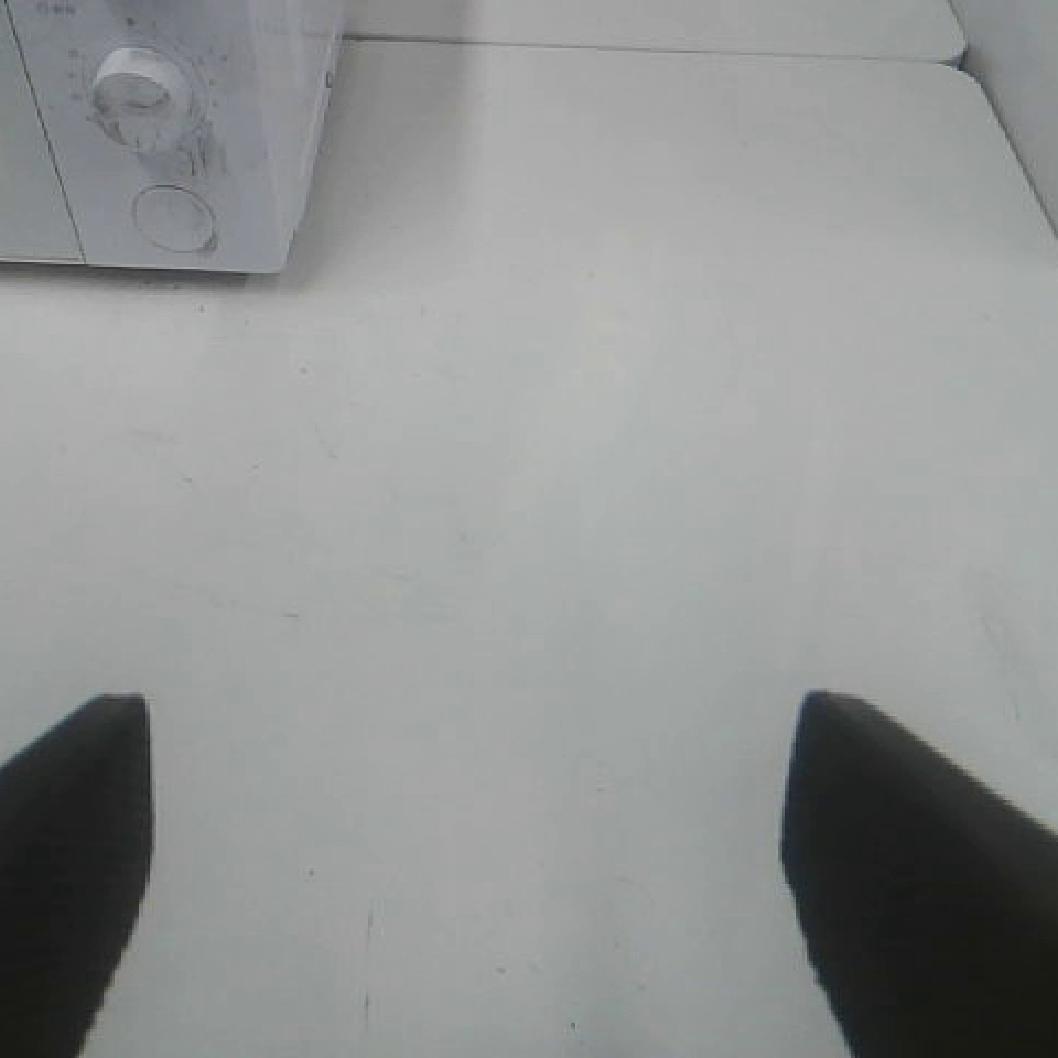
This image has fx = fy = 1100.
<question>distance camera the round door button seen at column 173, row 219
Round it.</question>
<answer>49 cm.</answer>
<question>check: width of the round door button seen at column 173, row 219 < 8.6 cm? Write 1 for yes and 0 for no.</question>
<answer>1</answer>
